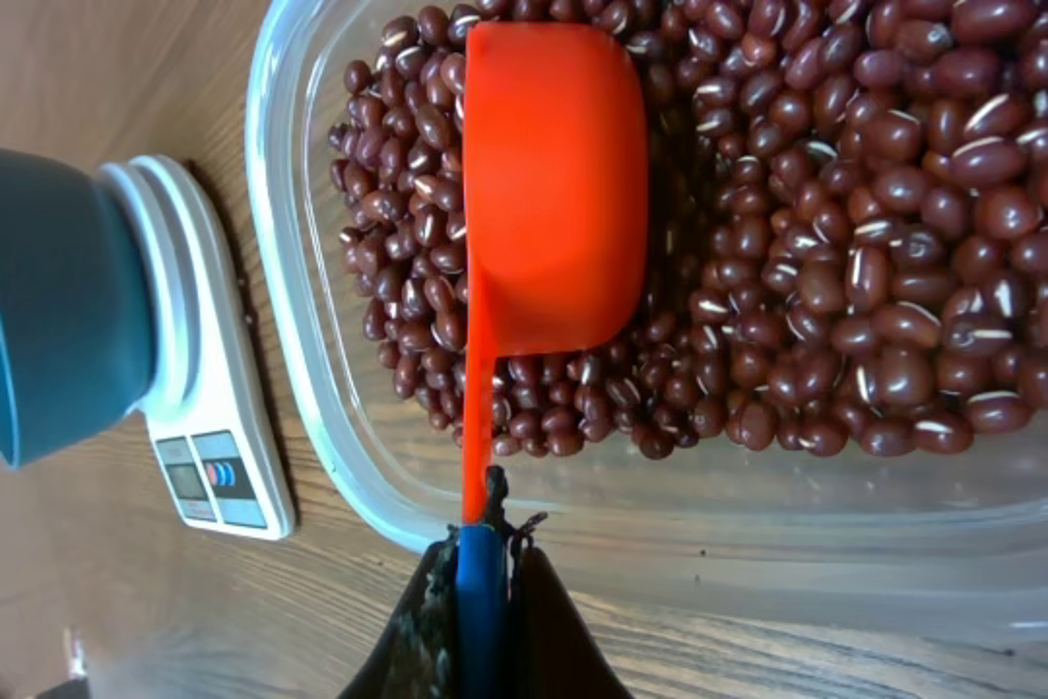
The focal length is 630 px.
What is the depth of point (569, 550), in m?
0.195
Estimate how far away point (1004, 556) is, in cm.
11.7
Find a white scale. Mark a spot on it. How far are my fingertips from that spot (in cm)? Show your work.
Where the fingertips would meet: at (506, 578), depth ~ 9.5 cm
White scale: at (204, 406), depth ~ 33.4 cm
Ahead = object depth - fingertip depth = 33.4 - 9.5 = 23.9 cm
Right of the fingertips ~ -16.1 cm
Down from the fingertips ~ -0.3 cm
Straight-line distance = sqrt(ahead**2 + right**2 + down**2) = sqrt(23.9**2 + (-16.1)**2 + (-0.3)**2) = 28.8 cm
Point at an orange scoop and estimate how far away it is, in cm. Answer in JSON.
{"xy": [557, 191], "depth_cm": 9.8}
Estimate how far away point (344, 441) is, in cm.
13.9
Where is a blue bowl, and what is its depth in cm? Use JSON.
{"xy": [35, 235], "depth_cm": 27.2}
